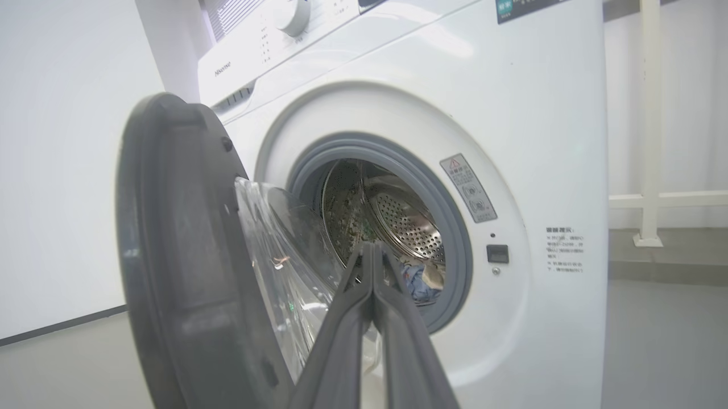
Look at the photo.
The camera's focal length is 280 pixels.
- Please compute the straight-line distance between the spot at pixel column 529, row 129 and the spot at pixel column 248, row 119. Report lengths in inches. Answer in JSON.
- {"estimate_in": 16}
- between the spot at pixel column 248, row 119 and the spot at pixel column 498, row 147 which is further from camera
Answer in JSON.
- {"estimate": "spot at pixel column 248, row 119"}
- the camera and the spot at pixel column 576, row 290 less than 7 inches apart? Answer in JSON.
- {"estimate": false}
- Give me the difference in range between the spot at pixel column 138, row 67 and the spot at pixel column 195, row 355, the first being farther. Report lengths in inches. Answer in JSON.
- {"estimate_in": 50}
